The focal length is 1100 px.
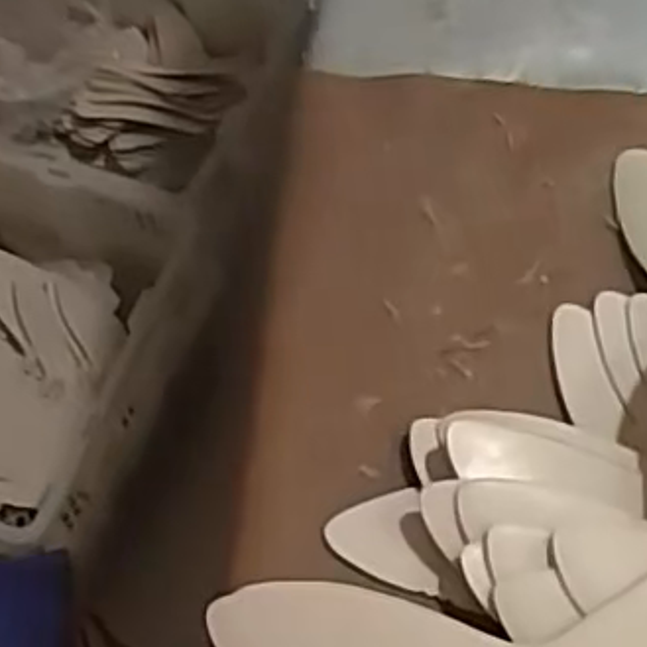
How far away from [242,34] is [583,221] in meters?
0.945

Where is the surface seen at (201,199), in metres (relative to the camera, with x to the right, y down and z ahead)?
(-0.114, -0.116, 1.066)

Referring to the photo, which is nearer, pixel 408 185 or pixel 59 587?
pixel 408 185

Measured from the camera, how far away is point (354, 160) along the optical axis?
1.597ft

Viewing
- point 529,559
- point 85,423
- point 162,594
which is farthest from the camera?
point 85,423

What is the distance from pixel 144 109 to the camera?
1.271m

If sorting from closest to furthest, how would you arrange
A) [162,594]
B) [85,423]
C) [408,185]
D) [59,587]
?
1. [408,185]
2. [59,587]
3. [162,594]
4. [85,423]

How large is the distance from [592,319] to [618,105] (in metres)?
0.119

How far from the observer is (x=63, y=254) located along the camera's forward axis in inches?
46.58

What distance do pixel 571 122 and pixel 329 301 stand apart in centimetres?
14.4

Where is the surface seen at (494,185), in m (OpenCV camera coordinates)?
(0.074, -0.059, 0.477)

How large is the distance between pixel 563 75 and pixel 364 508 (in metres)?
0.234

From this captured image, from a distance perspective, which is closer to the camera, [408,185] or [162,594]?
[408,185]

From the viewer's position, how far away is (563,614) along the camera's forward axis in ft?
1.144

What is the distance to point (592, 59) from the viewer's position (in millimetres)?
515

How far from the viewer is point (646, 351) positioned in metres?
0.425

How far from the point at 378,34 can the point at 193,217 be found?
544 millimetres

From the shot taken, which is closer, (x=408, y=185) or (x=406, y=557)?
(x=406, y=557)

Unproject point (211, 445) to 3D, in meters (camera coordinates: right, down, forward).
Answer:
(-0.100, 0.110, 1.000)

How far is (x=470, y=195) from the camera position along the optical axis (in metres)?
0.474

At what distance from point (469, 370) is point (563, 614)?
0.112m

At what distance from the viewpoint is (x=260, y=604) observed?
0.374 m

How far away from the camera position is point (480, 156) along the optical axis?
0.487m
